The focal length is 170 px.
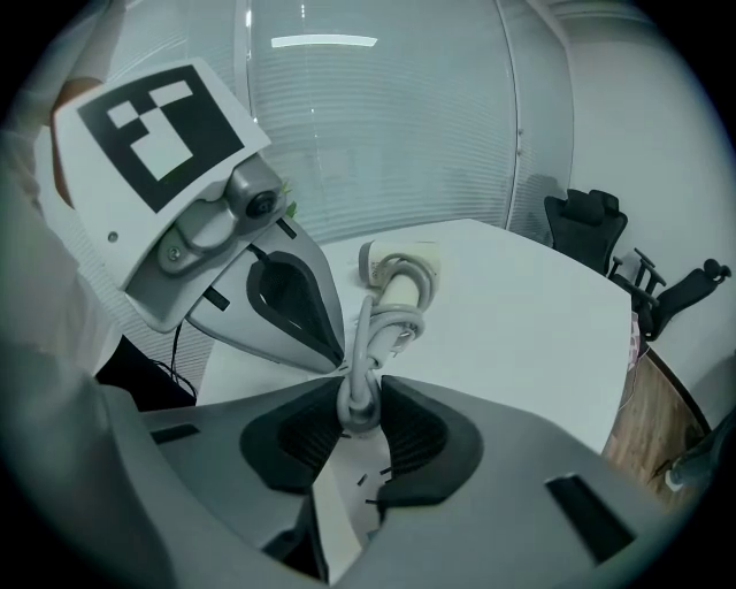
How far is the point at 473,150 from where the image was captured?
1.664 ft

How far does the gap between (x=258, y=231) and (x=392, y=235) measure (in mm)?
446

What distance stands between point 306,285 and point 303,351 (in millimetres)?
45

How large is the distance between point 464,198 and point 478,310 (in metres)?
0.62

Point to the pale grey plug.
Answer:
[358,413]

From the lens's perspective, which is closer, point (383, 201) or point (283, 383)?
point (283, 383)

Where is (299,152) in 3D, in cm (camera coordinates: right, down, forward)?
(-18.4, -37.1, 37.4)

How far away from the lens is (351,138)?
1.292ft

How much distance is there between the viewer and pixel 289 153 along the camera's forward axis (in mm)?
367

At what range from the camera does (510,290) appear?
247mm

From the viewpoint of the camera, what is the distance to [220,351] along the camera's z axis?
0.628 feet

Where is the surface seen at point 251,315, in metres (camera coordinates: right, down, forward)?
(-0.065, 0.014, 0.085)

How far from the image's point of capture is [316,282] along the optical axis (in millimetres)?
122

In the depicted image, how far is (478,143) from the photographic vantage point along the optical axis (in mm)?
496

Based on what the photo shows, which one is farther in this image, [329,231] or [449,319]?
[329,231]

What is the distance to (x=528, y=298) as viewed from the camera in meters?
0.22

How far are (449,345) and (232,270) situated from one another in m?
0.21

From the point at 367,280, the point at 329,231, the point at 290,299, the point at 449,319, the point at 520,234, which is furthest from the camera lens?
the point at 520,234
